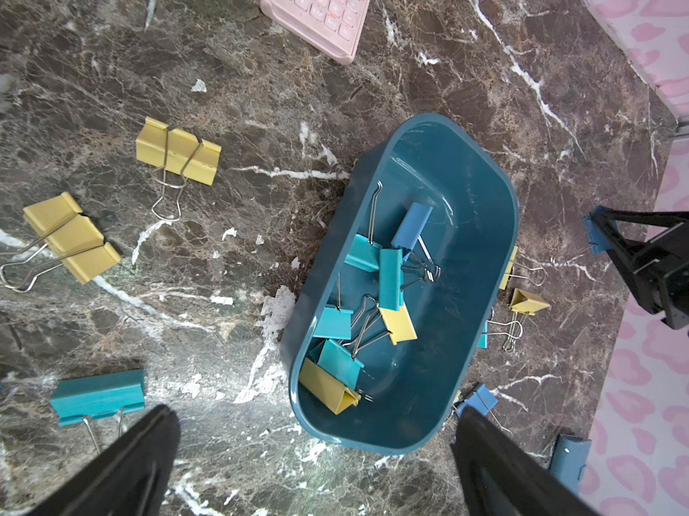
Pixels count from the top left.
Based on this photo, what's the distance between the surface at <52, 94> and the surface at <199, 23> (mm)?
Around 104 millimetres.
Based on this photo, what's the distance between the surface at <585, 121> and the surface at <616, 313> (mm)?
Around 325 millimetres.
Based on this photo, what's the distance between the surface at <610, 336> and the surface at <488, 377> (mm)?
Around 313 millimetres.
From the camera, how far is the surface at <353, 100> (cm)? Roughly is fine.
Roughly 26 centimetres from the viewpoint.
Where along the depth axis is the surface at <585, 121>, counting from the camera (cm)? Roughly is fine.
Estimated at 44 centimetres.
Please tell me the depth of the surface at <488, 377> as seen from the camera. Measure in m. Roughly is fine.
The camera is 0.41 metres from the surface at <488, 377>.
